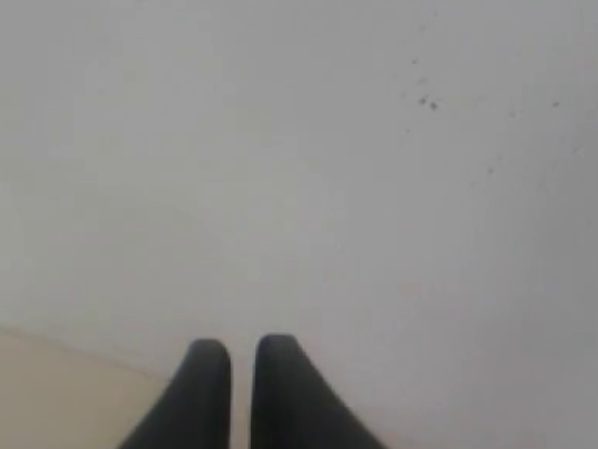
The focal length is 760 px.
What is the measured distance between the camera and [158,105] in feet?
2.07

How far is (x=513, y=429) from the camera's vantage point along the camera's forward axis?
0.70 metres

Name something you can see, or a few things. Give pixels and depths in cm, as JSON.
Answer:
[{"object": "white wall", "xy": [372, 117], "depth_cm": 62.1}]

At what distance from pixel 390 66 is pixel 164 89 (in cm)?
18.4

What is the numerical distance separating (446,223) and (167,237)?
9.38 inches

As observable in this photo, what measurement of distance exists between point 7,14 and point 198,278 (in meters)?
0.27

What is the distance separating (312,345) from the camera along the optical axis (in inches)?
27.15

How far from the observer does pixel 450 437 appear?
70.8cm

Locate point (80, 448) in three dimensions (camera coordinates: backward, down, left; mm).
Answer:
(-580, 171, 168)

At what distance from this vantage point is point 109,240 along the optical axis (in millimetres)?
674

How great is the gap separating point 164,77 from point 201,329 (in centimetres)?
22.9

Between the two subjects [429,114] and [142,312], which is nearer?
[429,114]

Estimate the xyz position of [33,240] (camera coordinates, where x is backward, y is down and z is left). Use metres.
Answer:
(-0.680, 0.015, 0.240)

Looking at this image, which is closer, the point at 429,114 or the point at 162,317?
the point at 429,114

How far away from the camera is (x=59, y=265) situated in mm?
685

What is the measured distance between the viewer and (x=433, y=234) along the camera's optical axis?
647 mm

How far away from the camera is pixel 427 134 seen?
622mm

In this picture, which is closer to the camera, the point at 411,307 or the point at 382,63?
the point at 382,63
